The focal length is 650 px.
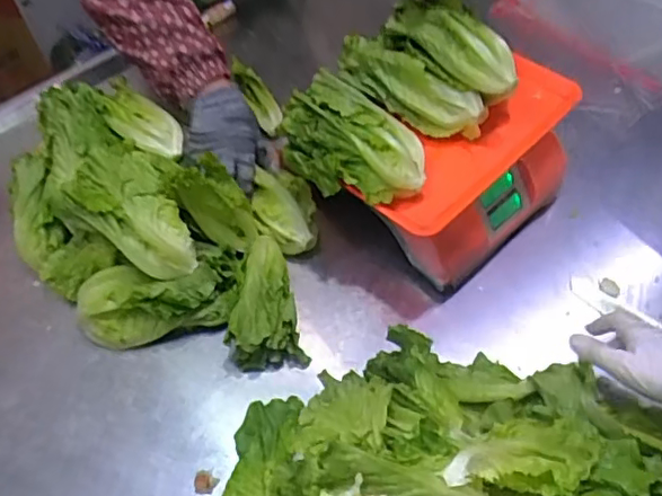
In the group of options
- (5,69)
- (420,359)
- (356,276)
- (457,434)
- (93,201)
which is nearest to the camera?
(457,434)

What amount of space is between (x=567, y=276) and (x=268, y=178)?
14.74 inches

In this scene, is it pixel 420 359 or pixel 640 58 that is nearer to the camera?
pixel 420 359

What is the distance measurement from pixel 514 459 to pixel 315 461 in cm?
15.4

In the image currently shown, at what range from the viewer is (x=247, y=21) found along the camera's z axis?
40.63 inches

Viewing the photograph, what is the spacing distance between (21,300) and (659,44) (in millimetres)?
938

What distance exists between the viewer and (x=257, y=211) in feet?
2.57

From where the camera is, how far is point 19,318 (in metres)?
0.74

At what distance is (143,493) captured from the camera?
637 millimetres

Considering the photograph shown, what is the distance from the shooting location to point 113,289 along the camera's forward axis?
27.60 inches

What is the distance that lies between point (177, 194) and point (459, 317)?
34.4cm

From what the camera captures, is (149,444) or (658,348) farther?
(149,444)

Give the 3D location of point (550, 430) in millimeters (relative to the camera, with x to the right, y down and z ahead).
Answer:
(182, 151, 539)

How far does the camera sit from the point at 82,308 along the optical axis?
2.352 ft

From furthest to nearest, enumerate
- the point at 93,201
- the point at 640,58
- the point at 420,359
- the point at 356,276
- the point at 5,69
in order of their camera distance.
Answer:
the point at 5,69 → the point at 640,58 → the point at 356,276 → the point at 93,201 → the point at 420,359

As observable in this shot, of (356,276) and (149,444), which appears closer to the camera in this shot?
(149,444)

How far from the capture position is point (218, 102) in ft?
2.52

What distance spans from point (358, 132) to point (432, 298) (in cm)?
21.8

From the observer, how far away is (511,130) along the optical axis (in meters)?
0.74

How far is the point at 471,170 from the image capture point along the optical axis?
0.72 meters

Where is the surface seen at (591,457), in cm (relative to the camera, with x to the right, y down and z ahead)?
(21.2, 17.0, 52.9)

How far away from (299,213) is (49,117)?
31.2 centimetres

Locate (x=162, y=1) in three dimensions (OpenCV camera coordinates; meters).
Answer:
(-0.195, -0.287, 0.757)
